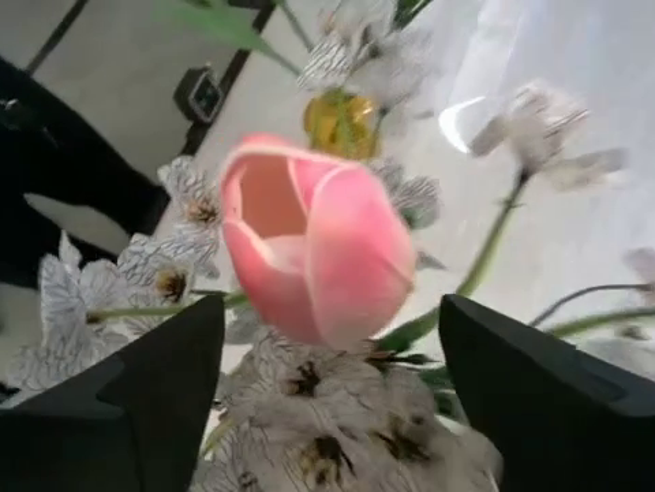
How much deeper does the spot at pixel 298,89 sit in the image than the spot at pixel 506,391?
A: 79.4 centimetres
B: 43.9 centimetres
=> B
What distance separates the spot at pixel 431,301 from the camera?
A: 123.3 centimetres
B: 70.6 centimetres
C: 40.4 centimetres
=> C
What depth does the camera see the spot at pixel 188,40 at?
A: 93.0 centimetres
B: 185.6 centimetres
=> B
